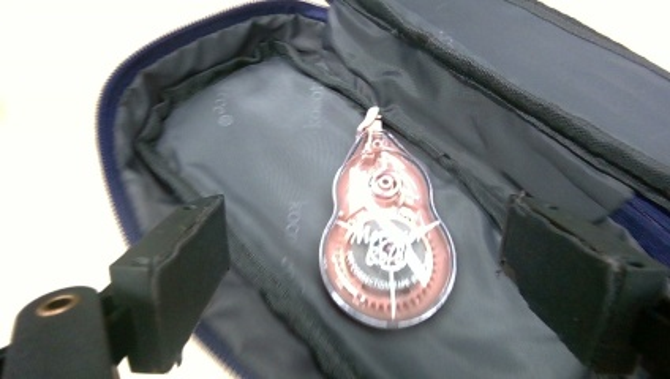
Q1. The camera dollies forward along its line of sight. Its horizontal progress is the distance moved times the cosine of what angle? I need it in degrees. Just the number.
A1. 66

